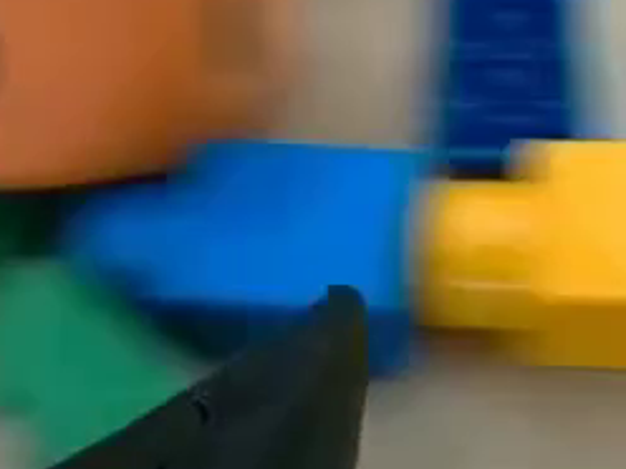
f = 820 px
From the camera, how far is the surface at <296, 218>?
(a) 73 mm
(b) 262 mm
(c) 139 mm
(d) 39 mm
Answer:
(c)
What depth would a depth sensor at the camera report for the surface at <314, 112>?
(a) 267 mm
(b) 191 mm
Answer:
(b)
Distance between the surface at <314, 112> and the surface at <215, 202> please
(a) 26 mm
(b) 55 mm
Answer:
(b)
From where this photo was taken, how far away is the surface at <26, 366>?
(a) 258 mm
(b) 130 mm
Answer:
(b)
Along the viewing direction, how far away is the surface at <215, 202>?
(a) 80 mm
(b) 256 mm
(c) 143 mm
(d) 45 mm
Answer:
(c)
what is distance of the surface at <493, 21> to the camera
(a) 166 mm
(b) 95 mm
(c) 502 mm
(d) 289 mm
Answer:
(a)
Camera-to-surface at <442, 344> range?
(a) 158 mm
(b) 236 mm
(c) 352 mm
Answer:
(a)
